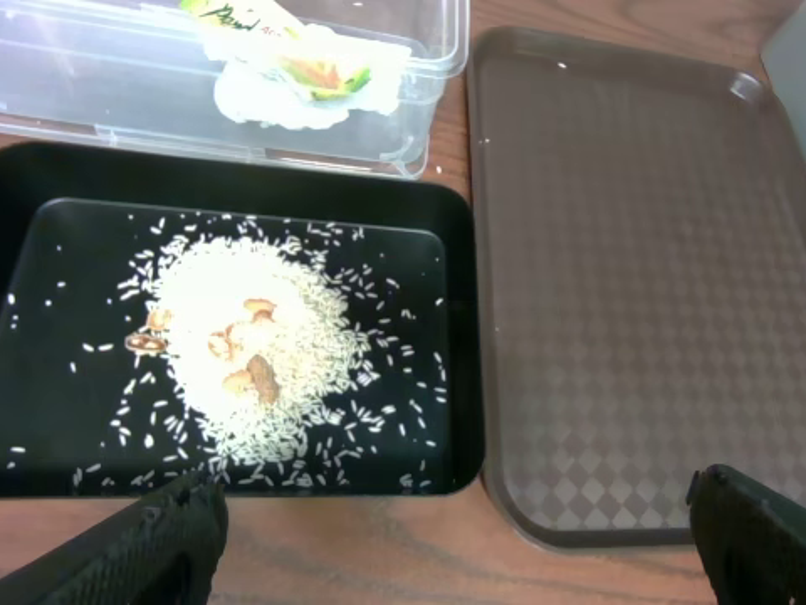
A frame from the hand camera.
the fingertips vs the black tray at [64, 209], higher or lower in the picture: Lower.
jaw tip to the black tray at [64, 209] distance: 13.3 inches.
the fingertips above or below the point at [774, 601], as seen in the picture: Above.
